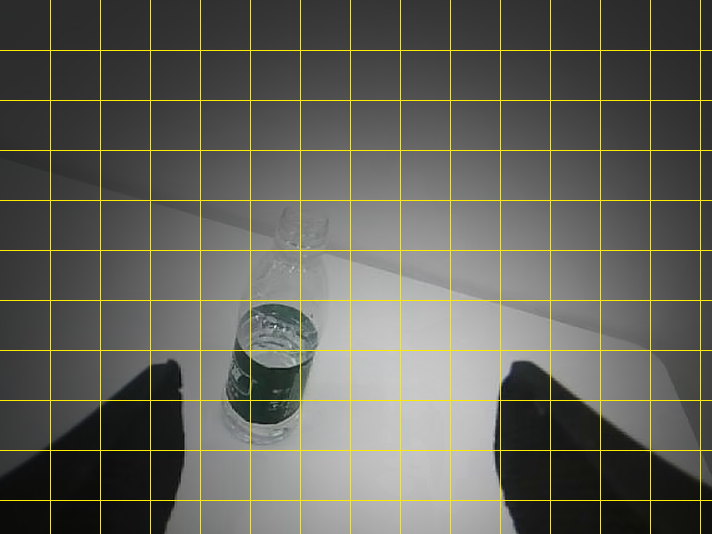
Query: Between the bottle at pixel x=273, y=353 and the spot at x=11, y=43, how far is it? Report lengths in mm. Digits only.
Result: 434
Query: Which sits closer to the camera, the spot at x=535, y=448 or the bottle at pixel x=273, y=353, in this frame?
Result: spot at x=535, y=448
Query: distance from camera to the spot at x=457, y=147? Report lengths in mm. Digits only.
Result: 583
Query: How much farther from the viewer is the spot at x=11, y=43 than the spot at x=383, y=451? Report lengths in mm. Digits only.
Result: 123
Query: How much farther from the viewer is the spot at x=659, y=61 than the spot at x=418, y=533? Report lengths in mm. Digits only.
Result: 103
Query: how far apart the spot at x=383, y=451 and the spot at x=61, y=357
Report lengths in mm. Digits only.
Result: 248
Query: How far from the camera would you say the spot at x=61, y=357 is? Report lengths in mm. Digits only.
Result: 452
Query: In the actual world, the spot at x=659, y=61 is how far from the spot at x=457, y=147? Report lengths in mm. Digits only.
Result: 179
